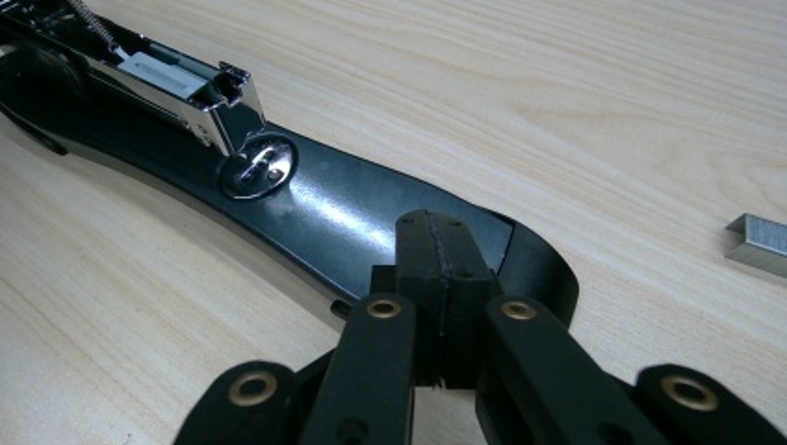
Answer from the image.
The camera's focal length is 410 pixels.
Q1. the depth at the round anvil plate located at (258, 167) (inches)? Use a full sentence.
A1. The z-distance from the camera to the round anvil plate located at (258, 167) is 5.2 in.

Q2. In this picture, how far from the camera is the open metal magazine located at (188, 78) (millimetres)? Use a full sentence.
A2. Relative to the camera, the open metal magazine located at (188, 78) sits at a depth of 120 mm.

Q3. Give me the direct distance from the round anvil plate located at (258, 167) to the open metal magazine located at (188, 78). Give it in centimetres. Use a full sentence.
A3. The round anvil plate located at (258, 167) and the open metal magazine located at (188, 78) are 3.3 cm apart.

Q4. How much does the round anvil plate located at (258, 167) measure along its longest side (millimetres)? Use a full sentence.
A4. The longest side of the round anvil plate located at (258, 167) is approximately 26 mm.

